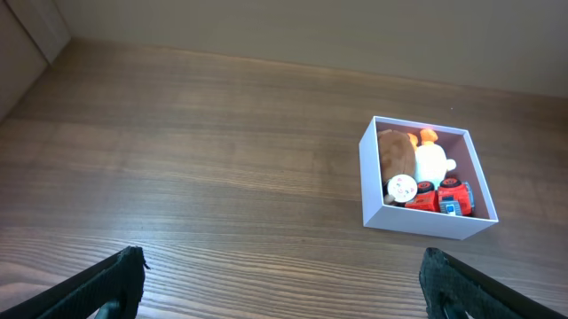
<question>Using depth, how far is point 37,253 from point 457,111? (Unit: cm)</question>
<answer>90.3 centimeters</answer>
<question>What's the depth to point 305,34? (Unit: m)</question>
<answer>0.689 meters</answer>
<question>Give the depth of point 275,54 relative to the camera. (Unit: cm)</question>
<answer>74.1 centimeters</answer>
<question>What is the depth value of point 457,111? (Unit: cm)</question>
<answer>71.7 centimeters</answer>
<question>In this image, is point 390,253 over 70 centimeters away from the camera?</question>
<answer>nope</answer>
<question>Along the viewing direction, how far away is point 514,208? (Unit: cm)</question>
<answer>57.4 centimeters</answer>
